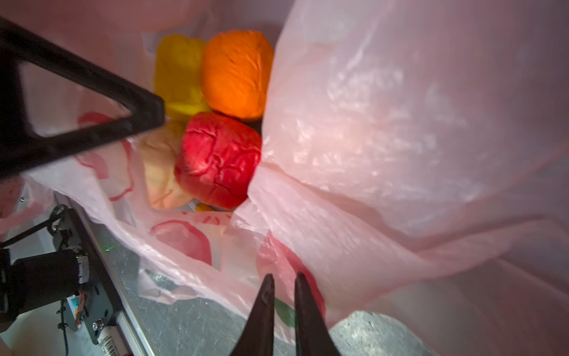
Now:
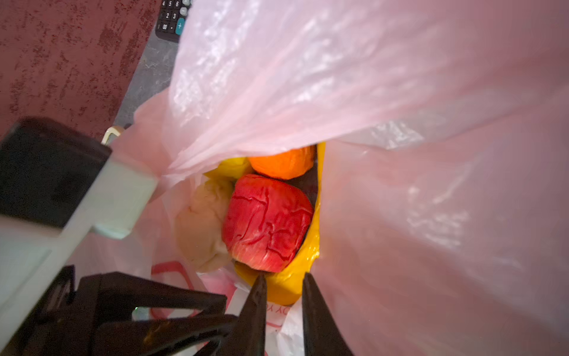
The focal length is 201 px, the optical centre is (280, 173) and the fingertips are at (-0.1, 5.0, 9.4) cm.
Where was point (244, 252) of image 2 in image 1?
[191, 184]
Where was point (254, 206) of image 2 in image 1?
[203, 139]
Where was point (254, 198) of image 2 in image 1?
[204, 131]
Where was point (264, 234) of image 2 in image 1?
[211, 167]
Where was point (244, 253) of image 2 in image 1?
[191, 185]
